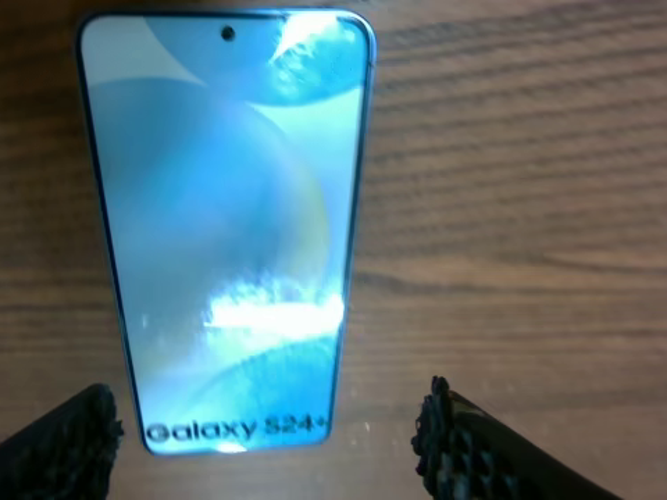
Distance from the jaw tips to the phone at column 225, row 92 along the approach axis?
About 52 millimeters along the axis.

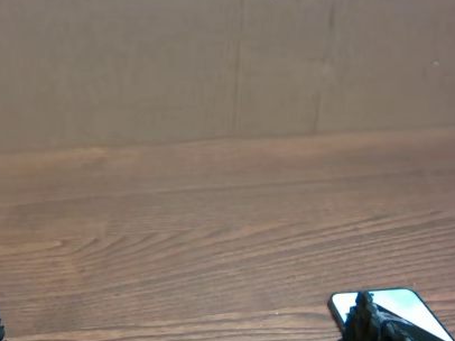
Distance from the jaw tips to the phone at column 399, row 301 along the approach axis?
About 157 millimeters along the axis.

